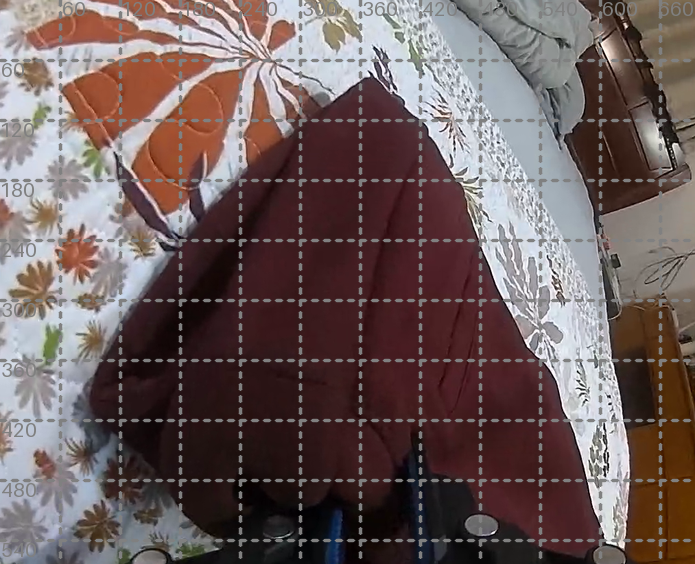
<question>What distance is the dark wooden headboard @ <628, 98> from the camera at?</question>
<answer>Roughly 149cm from the viewpoint.</answer>
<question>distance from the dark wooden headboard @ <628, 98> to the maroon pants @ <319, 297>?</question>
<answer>approx 207cm</answer>
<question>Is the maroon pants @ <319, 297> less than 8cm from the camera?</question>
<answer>Nope</answer>
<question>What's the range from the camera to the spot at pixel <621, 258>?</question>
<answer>Around 203cm.</answer>
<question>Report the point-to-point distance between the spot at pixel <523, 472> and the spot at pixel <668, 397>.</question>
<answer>The distance is about 204cm.</answer>
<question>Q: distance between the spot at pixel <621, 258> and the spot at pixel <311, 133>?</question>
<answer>They're about 244cm apart.</answer>
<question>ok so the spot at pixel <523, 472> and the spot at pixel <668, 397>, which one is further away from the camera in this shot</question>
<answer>The spot at pixel <668, 397> lies farther out.</answer>
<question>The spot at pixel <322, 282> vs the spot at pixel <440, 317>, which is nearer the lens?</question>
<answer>The spot at pixel <322, 282>.</answer>
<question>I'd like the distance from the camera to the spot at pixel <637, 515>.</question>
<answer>Somewhere near 124cm.</answer>
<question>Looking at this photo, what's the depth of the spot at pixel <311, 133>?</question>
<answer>About 16cm.</answer>
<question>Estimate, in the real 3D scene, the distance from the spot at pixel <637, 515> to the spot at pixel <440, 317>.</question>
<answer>Approximately 184cm.</answer>
